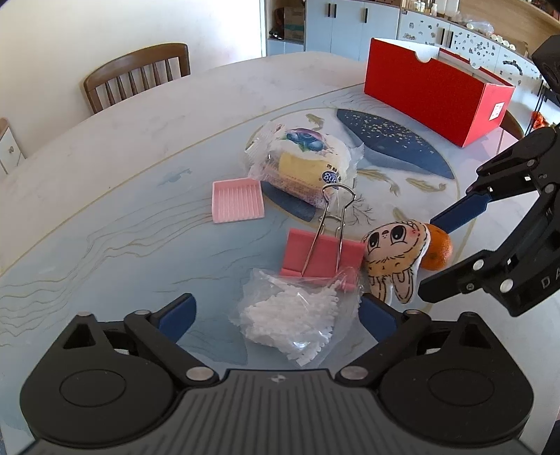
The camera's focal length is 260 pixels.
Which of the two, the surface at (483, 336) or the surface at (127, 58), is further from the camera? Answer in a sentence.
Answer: I'd go with the surface at (127, 58).
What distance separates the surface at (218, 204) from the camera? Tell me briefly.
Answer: Roughly 21.3 centimetres from the viewpoint.
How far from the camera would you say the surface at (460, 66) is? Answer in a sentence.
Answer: It's 40.6 centimetres away.
